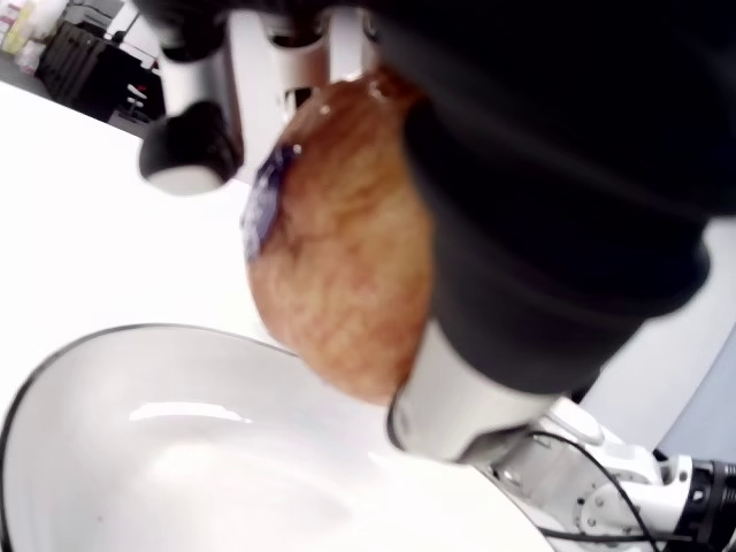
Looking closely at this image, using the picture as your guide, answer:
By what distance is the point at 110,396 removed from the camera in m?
0.12

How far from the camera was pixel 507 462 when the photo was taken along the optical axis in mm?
217

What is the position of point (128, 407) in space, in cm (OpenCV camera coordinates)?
(-6.9, 3.8, 12.2)

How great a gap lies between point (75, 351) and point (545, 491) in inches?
8.14

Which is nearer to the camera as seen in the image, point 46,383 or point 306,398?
point 46,383

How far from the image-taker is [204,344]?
0.15 m

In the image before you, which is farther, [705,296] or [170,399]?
[705,296]

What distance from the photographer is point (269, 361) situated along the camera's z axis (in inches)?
6.62

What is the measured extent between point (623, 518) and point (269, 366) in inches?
6.82

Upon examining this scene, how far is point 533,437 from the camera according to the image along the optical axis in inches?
8.36

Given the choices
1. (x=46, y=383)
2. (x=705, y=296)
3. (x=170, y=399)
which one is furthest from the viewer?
(x=705, y=296)

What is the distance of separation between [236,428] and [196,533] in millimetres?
46

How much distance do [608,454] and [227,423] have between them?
174 mm

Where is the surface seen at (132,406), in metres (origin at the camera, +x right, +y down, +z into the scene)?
(-0.068, 0.038, 0.124)

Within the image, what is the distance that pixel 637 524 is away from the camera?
16.5 centimetres

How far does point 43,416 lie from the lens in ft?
0.27

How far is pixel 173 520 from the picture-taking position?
112 mm
